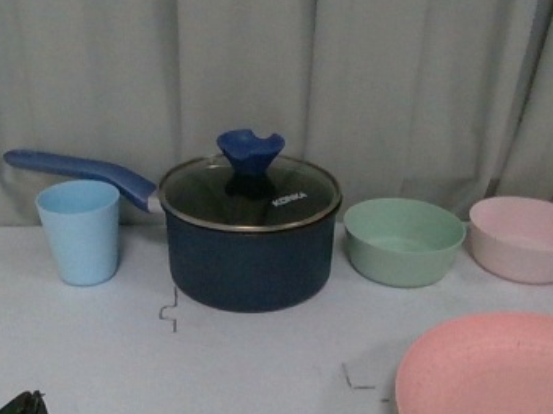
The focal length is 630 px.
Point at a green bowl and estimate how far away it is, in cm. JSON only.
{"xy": [386, 232], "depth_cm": 67.2}
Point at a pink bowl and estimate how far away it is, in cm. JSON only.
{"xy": [534, 232], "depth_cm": 67.0}
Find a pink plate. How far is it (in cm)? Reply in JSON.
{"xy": [484, 383], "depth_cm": 46.8}
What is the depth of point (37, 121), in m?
0.61
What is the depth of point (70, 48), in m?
0.57
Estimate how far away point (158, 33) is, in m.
0.58
